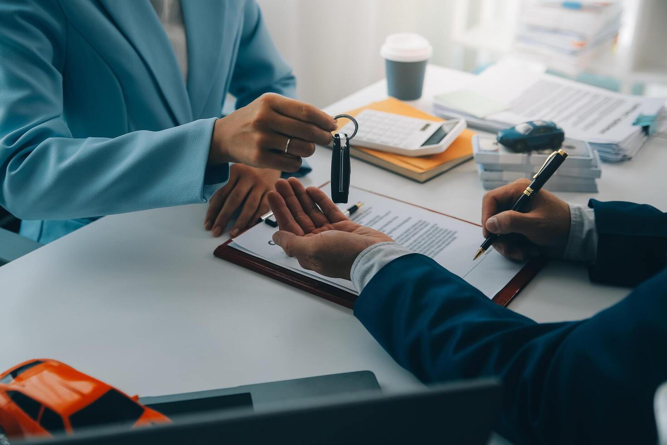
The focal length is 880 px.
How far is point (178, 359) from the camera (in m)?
0.751
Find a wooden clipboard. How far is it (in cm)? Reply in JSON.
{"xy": [344, 294], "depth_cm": 81.4}
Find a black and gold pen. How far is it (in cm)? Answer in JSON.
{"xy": [530, 191], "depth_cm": 86.6}
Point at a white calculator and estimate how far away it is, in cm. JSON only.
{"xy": [404, 133], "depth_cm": 108.3}
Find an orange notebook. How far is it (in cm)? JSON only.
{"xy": [407, 163], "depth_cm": 103.5}
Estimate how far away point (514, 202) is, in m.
0.895
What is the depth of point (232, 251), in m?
0.877
